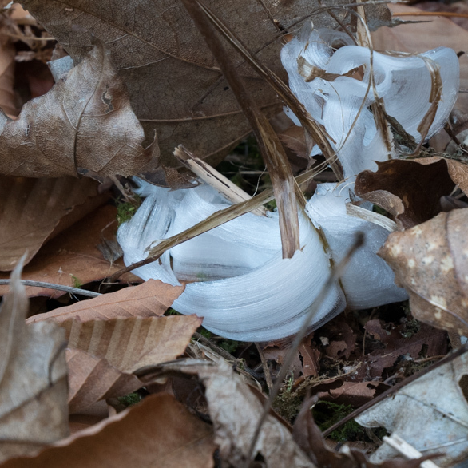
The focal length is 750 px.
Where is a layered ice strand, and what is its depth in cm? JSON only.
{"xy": [354, 92], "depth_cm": 25.2}
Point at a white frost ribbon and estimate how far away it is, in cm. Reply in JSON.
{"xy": [257, 262], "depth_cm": 25.9}
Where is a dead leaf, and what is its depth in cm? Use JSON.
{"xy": [53, 128], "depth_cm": 26.1}
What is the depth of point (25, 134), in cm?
26.2
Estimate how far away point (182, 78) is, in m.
0.279
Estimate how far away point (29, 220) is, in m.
0.289
